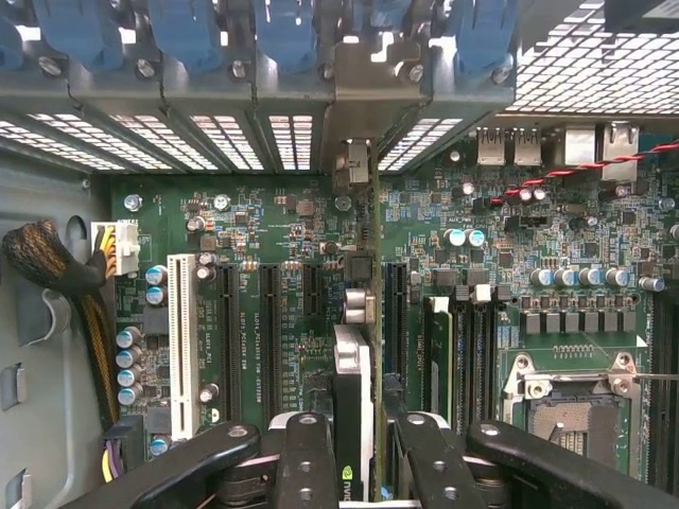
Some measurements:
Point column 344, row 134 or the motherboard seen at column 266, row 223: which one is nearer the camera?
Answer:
Point column 344, row 134.
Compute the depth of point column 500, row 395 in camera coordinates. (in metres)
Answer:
0.216 metres.
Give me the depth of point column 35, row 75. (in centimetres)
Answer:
9.1 centimetres.
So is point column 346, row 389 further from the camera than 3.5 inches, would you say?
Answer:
Yes.
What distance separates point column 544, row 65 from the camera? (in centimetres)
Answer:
12.8 centimetres.
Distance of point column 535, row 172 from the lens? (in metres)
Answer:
0.207 metres.
